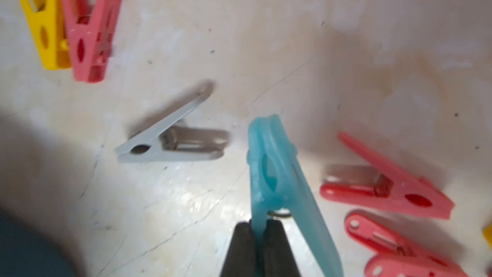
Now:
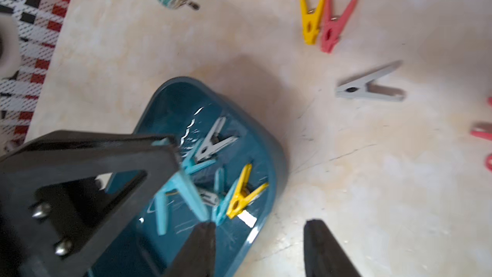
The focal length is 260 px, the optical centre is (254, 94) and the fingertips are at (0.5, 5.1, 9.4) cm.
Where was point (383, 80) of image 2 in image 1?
[193, 118]
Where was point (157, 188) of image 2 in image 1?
out of view
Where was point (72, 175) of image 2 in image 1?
out of view
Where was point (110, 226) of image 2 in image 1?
out of view
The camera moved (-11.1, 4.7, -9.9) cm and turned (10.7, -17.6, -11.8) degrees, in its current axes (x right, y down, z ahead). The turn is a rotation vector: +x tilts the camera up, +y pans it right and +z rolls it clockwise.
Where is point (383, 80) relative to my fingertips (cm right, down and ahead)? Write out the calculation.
In image 1: (193, 118)
Lens distortion: small
Without the rotation = (193, 118) rotated by (-10.7, 17.6, 11.8) degrees = (264, 162)
Shift in x = 264 − 383 = -119 px
Pixels from centre = 264 − 254 = 10 px
Depth = (focal length × move right − pixels from centre × move ahead) / shift = (260 × (-11.1) − 10 × (-9.9)) / (-119) = (-2886 − (-99)) / (-119) = -2787 / (-119) = 23.4 cm
Right of the camera = (x − centre x) × depth / focal length = (383 − 254) × 23.4 / 260 = 11.6 cm
Down from the camera = (y − centre y) × depth / focal length = (80 − 94) × 23.4 / 260 = -1.3 cm
Offset = (right, down, depth) − fingertips = (11.6, -1.3, 23.4) − (0.5, 5.1, 9.4) = (11.1, -6.4, 14.0) cm
Between the fingers? no
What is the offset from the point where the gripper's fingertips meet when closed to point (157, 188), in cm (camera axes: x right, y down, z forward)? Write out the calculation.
In image 1: out of view, so can't triangulate
Estimated depth ≈ 14.6 cm
Right of the camera ≈ -5.5 cm
Down from the camera ≈ 4.9 cm
Offset = (right, down, depth) − fingertips = (-5.5, 4.9, 14.6) − (0.5, 5.1, 9.4) = (-6.0, -0.2, 5.2) cm
Between the fingers? no
